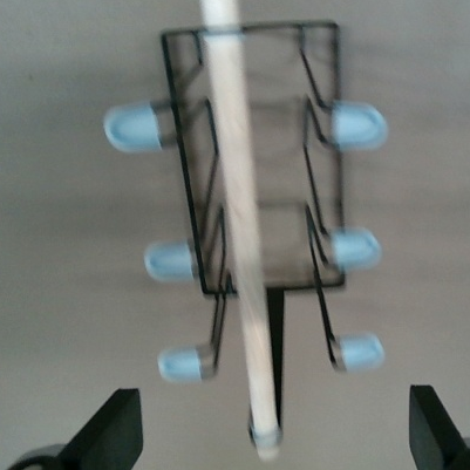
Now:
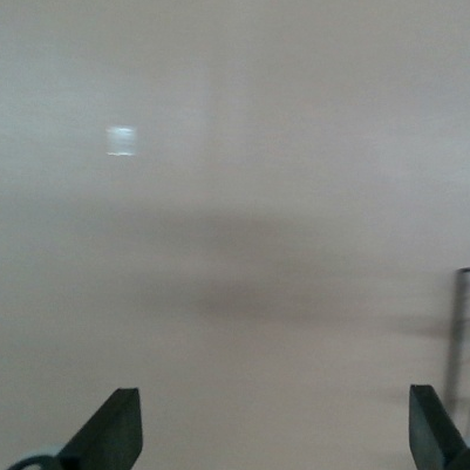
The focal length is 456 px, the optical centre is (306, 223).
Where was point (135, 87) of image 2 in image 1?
out of view
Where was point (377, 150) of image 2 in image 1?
out of view
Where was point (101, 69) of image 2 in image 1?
out of view
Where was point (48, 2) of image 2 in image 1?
out of view
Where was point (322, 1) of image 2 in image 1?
out of view
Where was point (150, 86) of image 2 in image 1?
out of view
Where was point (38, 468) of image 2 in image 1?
on the gripper
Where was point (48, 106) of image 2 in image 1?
out of view
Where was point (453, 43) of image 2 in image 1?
out of view
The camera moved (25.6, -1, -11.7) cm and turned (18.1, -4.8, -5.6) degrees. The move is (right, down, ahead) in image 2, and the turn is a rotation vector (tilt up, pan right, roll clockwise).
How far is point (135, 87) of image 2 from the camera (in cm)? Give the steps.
Same point in image 1: out of view, so can't triangulate
Depth by eye ≈ 46.9 cm
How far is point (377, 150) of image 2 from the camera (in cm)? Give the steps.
Same point in image 1: out of view, so can't triangulate
Depth by eye ≈ 45.8 cm
